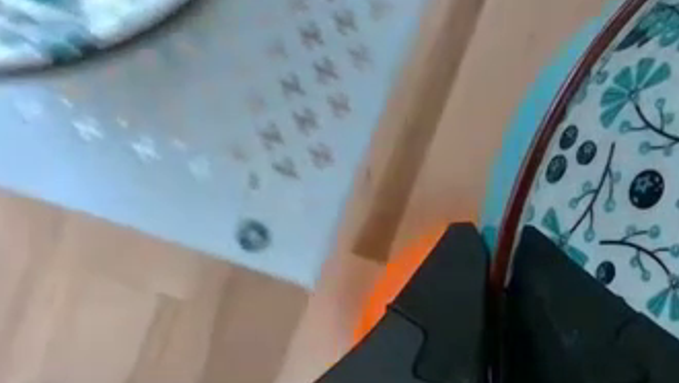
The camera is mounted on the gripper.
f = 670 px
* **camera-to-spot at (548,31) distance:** 0.35 m.
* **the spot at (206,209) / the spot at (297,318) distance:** 0.07 m.
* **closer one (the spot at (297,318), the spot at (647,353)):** The spot at (647,353).
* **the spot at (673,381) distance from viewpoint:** 0.06 m.
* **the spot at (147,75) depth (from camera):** 0.33 m.
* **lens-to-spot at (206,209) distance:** 0.34 m.
